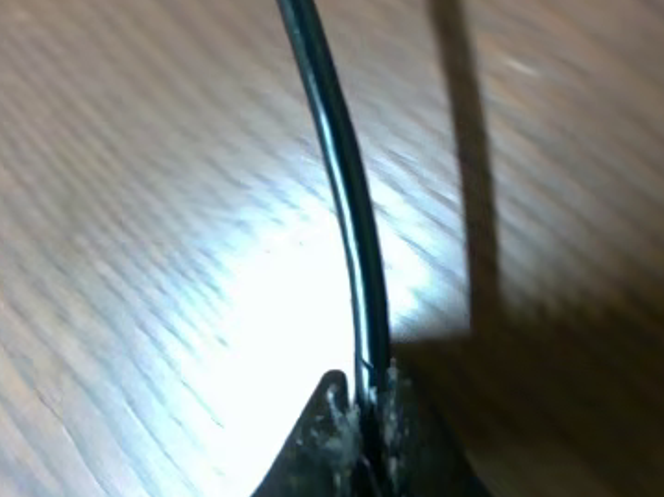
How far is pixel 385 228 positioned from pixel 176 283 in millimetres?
43

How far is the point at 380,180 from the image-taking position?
9.4 centimetres

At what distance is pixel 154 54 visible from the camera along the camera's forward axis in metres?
0.109

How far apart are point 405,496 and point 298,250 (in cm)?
4.9

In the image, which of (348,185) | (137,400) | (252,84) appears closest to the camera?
(348,185)

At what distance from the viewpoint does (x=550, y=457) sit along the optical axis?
90mm

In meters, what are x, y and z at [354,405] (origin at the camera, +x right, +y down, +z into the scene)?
(0.003, 0.022, 0.087)

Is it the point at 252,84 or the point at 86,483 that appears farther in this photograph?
the point at 86,483

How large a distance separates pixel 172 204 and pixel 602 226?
73 mm

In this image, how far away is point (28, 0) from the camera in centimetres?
11.9

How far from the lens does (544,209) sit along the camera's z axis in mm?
85

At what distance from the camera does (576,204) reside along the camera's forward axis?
83mm

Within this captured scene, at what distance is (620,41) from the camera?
77mm

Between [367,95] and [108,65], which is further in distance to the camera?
[108,65]

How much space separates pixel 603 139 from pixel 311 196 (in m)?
0.046

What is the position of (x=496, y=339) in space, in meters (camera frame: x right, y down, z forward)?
(0.025, 0.014, 0.091)

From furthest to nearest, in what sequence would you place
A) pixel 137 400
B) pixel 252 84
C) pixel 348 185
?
pixel 137 400
pixel 252 84
pixel 348 185

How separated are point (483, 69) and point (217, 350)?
6.8 centimetres

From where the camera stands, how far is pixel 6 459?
142mm

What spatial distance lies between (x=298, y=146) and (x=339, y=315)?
29 millimetres

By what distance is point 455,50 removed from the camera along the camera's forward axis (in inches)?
3.41

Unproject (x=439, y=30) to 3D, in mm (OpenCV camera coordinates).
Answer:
(16, -33, 87)
